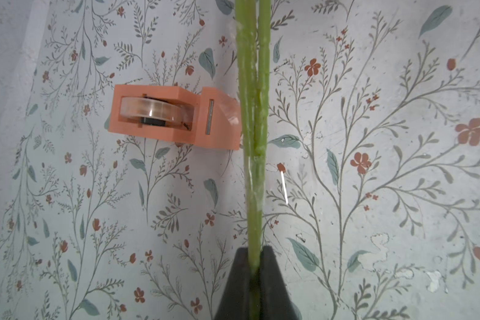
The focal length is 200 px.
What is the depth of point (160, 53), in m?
0.254
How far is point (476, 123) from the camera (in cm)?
14.3
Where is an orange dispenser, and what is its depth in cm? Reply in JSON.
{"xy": [165, 113], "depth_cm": 17.5}
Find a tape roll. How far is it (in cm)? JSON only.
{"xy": [136, 107], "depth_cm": 17.7}
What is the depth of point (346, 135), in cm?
17.1
